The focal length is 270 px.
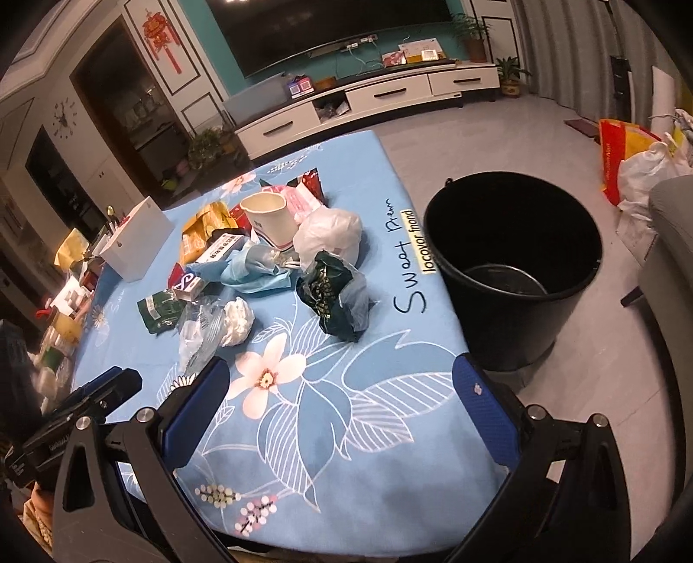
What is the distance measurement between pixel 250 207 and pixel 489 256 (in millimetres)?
382

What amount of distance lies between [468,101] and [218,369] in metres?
2.320

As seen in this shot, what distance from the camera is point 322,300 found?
0.231 metres

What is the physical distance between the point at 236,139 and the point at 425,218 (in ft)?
6.637

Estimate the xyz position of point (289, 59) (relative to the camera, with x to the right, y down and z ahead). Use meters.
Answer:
(-0.405, -1.666, 1.458)

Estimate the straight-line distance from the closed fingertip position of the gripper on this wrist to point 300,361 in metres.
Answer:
0.124

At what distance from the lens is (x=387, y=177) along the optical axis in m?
0.388

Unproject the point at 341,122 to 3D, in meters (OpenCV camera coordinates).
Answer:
(-0.014, -1.127, 1.661)

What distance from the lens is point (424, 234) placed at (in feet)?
0.896

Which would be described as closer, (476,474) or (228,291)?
(476,474)

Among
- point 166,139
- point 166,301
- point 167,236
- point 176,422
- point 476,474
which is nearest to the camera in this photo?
point 176,422

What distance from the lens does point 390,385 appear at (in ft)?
0.655

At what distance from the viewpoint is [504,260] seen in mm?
405

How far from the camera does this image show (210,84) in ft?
4.946

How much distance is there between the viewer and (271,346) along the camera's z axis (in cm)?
26.3

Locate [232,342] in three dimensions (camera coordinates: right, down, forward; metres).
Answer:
(-0.114, 0.063, 0.253)

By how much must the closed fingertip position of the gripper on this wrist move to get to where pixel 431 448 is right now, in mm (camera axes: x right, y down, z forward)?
(63, 83, 28)

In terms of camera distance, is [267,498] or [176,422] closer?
[176,422]

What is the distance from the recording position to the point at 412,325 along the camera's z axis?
0.739 ft

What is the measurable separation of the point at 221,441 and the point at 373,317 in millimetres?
196

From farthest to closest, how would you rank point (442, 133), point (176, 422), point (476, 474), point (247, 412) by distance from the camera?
point (442, 133)
point (247, 412)
point (476, 474)
point (176, 422)

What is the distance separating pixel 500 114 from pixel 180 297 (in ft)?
6.739

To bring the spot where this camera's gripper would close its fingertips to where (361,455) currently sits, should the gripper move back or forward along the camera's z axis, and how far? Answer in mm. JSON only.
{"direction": "forward", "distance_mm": 41}

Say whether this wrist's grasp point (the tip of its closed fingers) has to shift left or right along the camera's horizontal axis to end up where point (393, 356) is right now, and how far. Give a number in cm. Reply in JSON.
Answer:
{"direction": "right", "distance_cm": 4.1}

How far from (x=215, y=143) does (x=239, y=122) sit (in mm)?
277

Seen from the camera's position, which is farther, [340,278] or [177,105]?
[177,105]

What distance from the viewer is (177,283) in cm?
31.1
